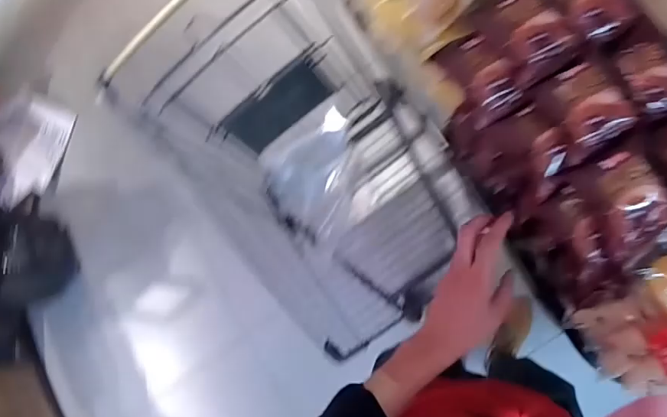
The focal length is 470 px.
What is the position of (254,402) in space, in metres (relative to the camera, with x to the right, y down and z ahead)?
(-0.371, 0.818, 1.904)

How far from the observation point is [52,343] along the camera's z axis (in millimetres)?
2244

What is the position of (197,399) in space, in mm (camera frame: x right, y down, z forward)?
(-670, 852, 2002)

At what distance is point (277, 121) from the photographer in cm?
117.1

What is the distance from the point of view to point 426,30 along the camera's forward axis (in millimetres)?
544

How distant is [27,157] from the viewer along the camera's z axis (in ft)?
7.692

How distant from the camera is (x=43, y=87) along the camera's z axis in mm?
2295

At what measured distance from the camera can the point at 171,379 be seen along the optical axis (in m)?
2.045

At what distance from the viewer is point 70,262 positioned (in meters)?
2.269

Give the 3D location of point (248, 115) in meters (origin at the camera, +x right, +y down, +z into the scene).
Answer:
(-0.211, -0.223, 1.114)

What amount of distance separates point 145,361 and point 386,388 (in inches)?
77.29

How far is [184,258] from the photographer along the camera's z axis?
202.4 centimetres

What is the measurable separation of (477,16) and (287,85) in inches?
26.66

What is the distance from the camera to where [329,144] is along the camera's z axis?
117.1cm
